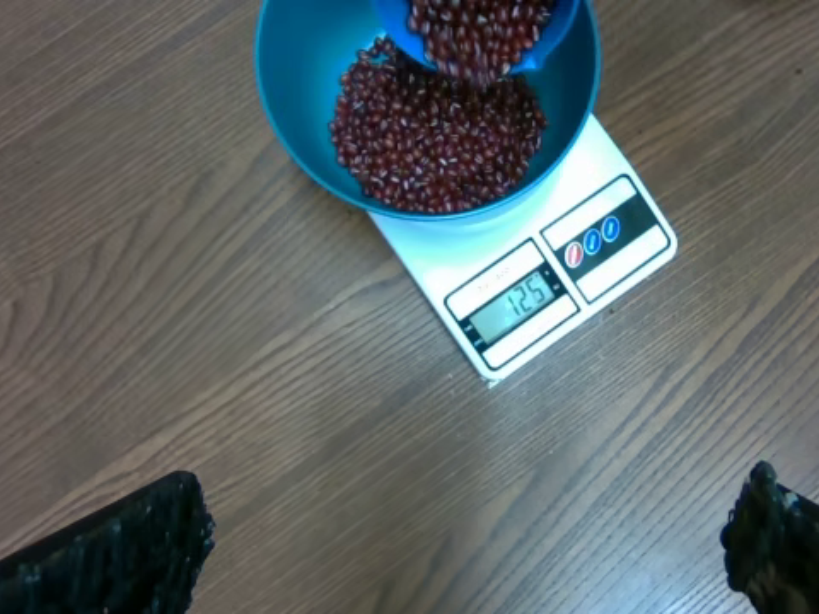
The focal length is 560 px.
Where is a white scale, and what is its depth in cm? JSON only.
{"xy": [521, 270], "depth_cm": 34.5}
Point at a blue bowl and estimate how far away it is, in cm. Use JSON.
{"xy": [313, 31], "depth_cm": 30.2}
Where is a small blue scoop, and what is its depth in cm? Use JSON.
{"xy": [406, 43], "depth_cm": 23.6}
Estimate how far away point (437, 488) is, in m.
0.35
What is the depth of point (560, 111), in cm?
31.1
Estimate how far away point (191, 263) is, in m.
0.36
